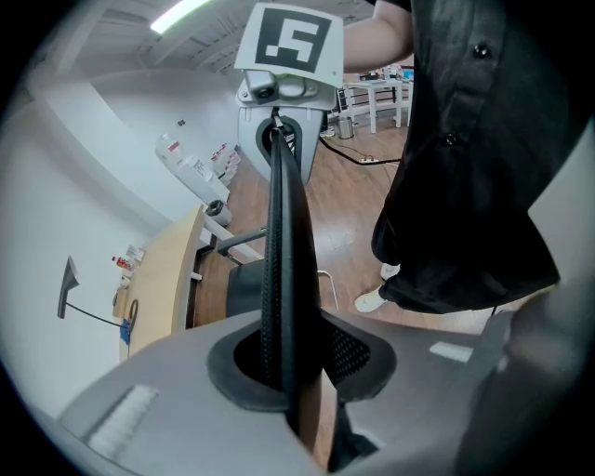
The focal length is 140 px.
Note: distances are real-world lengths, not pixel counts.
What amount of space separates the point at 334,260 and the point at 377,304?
450 millimetres

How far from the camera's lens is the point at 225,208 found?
1726 millimetres

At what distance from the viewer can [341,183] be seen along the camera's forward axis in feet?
4.752

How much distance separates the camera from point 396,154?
1.388 metres

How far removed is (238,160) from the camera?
291.1 centimetres

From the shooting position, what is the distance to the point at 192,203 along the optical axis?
1538mm

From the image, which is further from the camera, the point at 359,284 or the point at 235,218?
the point at 235,218

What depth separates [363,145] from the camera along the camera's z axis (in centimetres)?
167.4

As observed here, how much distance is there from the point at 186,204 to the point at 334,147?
219.2cm

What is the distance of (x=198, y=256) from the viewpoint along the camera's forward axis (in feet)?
5.405

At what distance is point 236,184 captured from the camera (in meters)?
2.351

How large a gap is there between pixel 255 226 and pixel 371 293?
1350 mm

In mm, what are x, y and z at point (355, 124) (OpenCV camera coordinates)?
(1087, -2106, 2089)

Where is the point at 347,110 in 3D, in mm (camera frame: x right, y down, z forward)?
(965, -2457, 2078)

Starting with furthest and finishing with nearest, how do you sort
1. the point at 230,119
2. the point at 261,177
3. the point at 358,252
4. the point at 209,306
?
the point at 230,119
the point at 261,177
the point at 209,306
the point at 358,252

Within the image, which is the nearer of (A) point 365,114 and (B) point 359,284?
(B) point 359,284

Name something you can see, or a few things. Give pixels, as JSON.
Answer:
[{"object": "black mesh backrest", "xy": [280, 233]}]

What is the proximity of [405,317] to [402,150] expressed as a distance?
6.286ft
